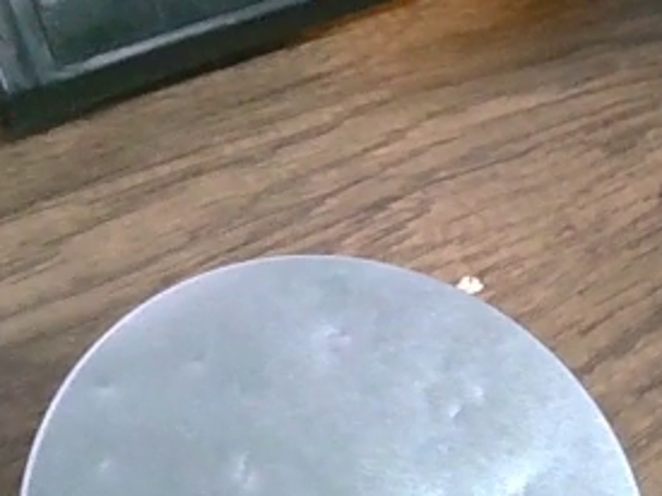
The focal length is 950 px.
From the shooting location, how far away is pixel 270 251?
0.235 m

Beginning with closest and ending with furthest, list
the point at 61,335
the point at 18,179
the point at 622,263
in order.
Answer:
the point at 61,335
the point at 18,179
the point at 622,263

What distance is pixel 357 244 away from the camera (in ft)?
0.795

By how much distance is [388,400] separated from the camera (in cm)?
13.0

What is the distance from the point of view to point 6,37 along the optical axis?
0.203 metres

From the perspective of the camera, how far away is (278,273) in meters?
0.141

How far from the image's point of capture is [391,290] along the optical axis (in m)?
0.142

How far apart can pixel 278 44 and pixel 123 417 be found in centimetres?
18.6

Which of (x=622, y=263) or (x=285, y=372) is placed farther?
(x=622, y=263)

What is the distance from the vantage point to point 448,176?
266 mm

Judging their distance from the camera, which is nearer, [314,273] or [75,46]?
[314,273]

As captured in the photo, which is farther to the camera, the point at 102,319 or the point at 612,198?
the point at 612,198

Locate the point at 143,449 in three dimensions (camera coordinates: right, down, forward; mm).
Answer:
(-24, 25, 119)

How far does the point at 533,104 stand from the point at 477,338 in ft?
0.568

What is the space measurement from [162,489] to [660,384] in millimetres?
157

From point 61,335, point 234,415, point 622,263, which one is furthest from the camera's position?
point 622,263

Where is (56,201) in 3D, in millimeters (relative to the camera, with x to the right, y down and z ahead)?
(-66, -11, 231)

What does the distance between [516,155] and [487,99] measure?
0.080ft

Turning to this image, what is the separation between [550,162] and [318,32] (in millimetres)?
82

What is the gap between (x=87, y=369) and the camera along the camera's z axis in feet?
0.412

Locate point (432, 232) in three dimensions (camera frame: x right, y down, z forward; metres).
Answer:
(0.027, -0.004, 0.251)

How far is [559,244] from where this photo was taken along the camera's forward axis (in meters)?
0.258
